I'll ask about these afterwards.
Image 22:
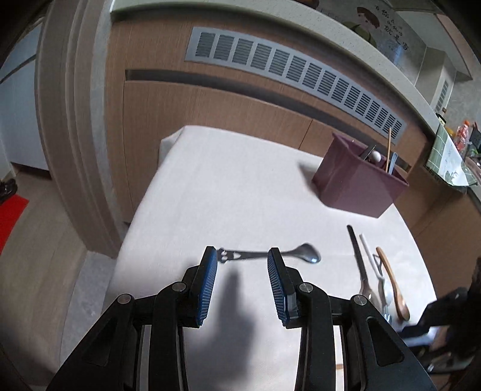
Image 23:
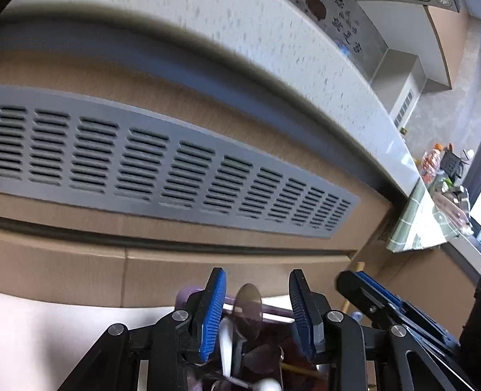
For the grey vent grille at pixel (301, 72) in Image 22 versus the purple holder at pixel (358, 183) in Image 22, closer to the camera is the purple holder.
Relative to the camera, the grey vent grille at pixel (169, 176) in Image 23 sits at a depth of 6.4 inches.
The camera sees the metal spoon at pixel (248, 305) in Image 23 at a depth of 4.8 inches.
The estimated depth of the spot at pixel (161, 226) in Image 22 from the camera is 7.2 inches.
